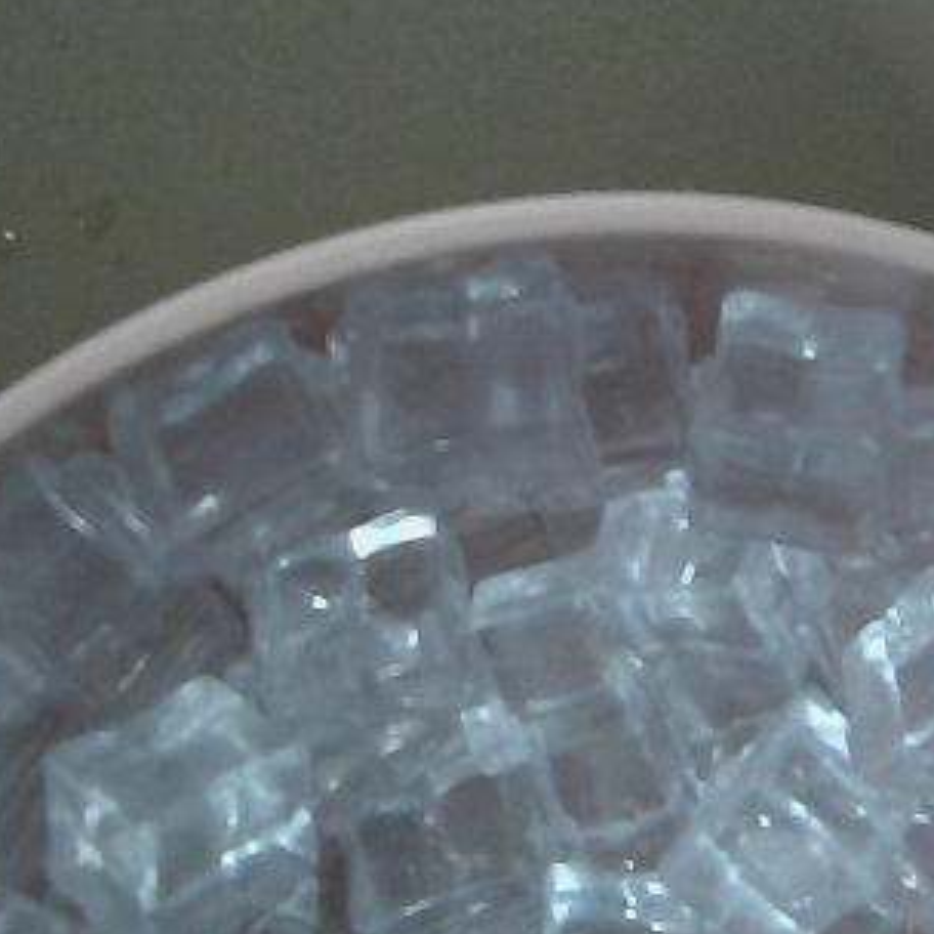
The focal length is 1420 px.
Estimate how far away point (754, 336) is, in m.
0.16
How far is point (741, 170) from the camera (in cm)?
22.9
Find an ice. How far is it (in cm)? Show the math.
Pixel: (182, 824)
Endpoints: (83, 907), (282, 728)
Size in the image = sqrt((282 - 83)^2 + (907 - 728)^2) = 268 px
Physical size ≈ 3.1 cm
Distance from the camera = focal length * physical size / size in the image = 1420 * 3.1 / 268 = 16.4 cm
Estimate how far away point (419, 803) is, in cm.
18.6
